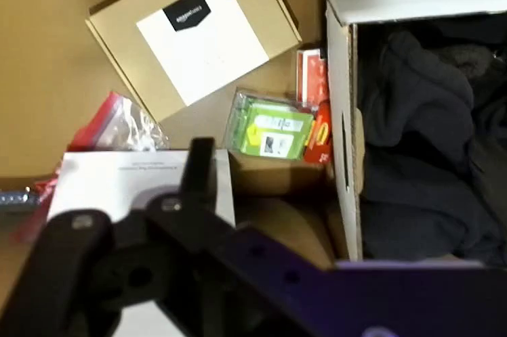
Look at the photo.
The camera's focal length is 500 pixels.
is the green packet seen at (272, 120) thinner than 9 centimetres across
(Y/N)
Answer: N
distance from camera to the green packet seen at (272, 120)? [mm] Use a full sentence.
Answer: Looking through the camera, the green packet seen at (272, 120) is about 699 millimetres away.
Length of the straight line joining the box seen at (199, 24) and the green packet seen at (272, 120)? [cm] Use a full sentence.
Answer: The distance of the box seen at (199, 24) from the green packet seen at (272, 120) is about 16.7 centimetres.
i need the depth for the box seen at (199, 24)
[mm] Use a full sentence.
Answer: Looking through the camera, the box seen at (199, 24) is about 647 millimetres away.
